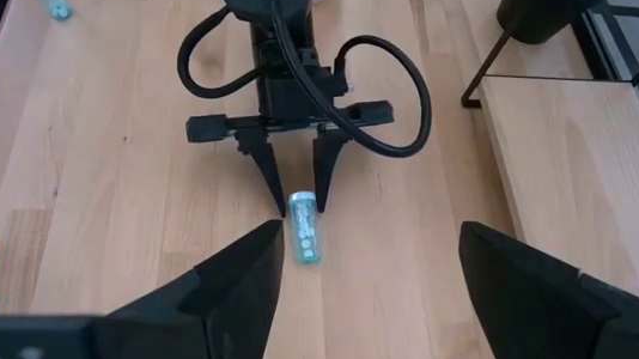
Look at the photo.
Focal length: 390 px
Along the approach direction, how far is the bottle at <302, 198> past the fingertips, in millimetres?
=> 233 mm
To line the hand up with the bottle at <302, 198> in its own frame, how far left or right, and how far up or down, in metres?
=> left by 0.04 m / down by 0.09 m
